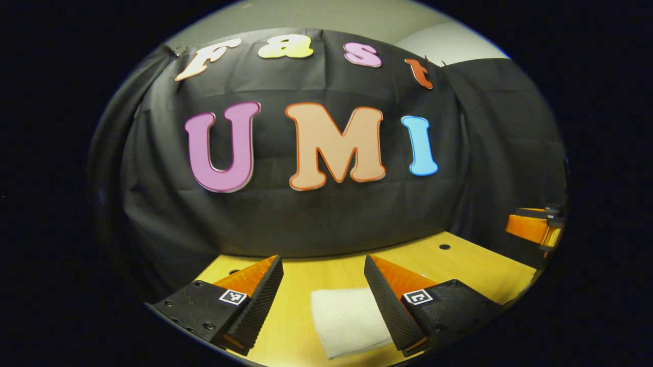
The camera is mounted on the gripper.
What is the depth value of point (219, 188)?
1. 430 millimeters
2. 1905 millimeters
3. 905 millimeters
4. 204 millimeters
1. 430 millimeters

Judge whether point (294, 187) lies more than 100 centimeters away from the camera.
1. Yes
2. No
2. No

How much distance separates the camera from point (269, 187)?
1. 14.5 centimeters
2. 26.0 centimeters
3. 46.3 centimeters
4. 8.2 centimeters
3. 46.3 centimeters

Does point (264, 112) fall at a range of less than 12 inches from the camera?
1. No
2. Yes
1. No

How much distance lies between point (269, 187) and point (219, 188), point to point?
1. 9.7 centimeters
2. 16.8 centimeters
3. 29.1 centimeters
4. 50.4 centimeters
2. 16.8 centimeters

